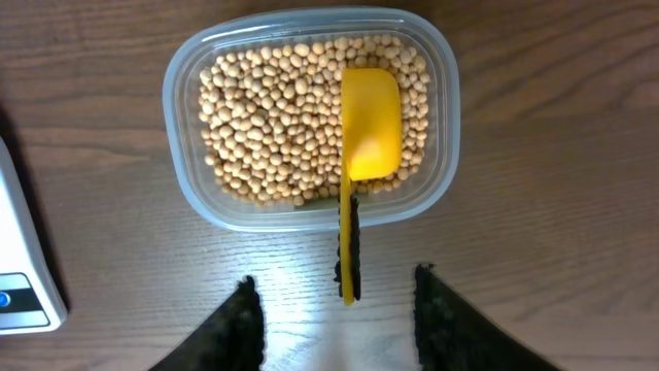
How much should the hand move up or down, in its own frame, to line up with the yellow scoop?
A: 4 centimeters up B: 4 centimeters down
Answer:
A
In the wrist camera's image, what's the vertical gap between the scale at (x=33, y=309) and the gripper's pointing direction?
A: 14 centimeters up B: 14 centimeters down
Answer:
B
Is the scale left or right of the robot hand?
A: left B: right
Answer:
A
What's the left-right separation from the fingertips to the yellow scoop?
A: 2 centimeters to the left B: 2 centimeters to the right
Answer:
B
Question for the scene: gripper goes 30 centimeters ahead in its facing direction — is the yellow scoop still beyond it?
A: No B: Yes
Answer:
A
fingertips to the scale, forward component along the approach axis only?
A: 59 centimeters B: 28 centimeters C: 13 centimeters
Answer:
C
